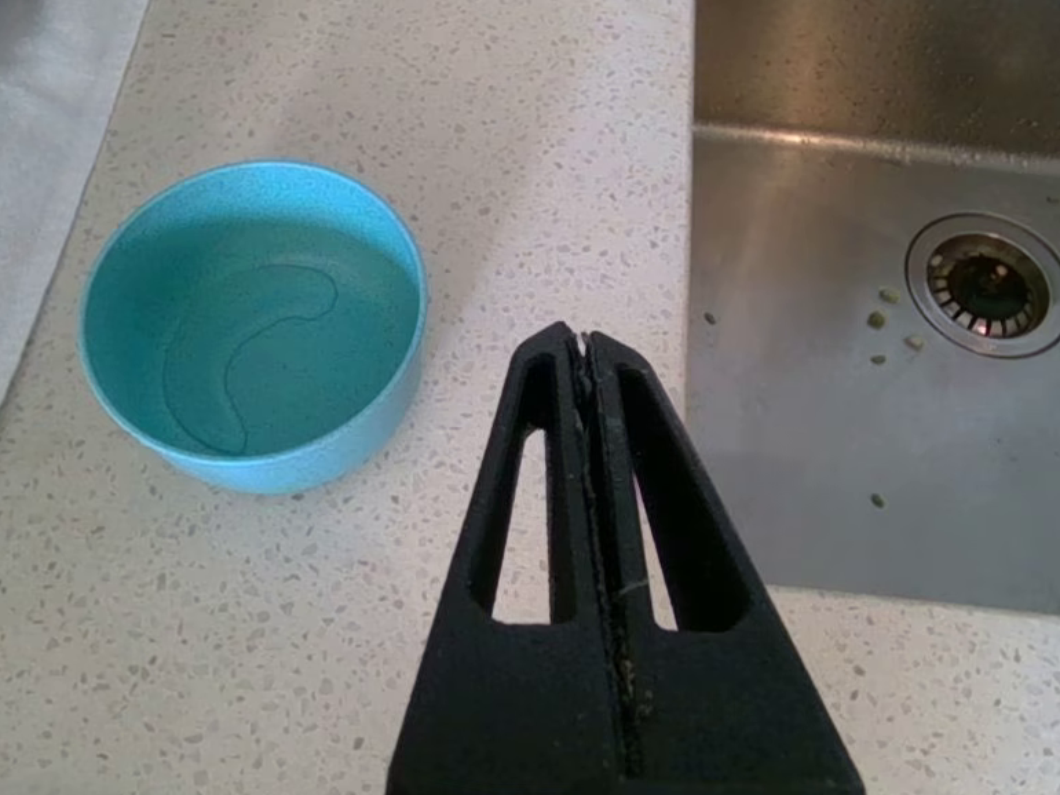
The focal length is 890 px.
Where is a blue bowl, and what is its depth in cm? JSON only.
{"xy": [256, 279], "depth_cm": 33.6}
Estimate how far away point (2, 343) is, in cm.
34.2
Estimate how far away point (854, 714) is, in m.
0.293
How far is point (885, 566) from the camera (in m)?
0.558
